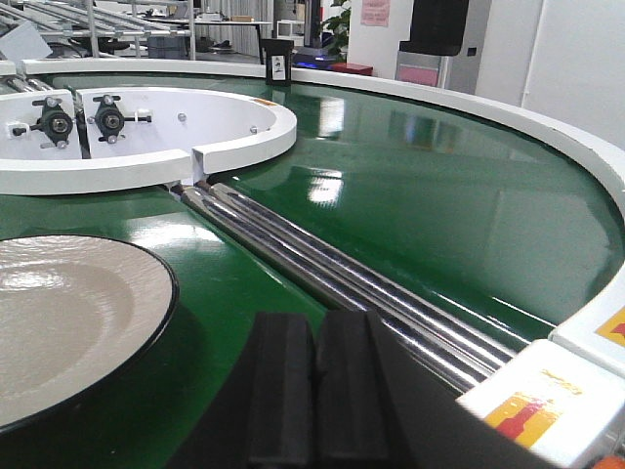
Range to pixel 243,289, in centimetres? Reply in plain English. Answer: Pixel 243,289 appears at a camera distance of 41.8 cm.
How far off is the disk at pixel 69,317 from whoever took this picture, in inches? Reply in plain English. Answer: The disk at pixel 69,317 is at a depth of 13.7 in.
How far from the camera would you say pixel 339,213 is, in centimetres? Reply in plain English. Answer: From the viewpoint of this photo, pixel 339,213 is 59.7 cm away.
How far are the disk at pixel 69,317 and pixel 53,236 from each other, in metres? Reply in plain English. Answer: The vector from the disk at pixel 69,317 to pixel 53,236 has a length of 0.090 m.
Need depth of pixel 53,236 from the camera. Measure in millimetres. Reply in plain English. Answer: In this image, the depth of pixel 53,236 is roughly 406 mm.
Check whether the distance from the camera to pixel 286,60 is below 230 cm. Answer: Yes
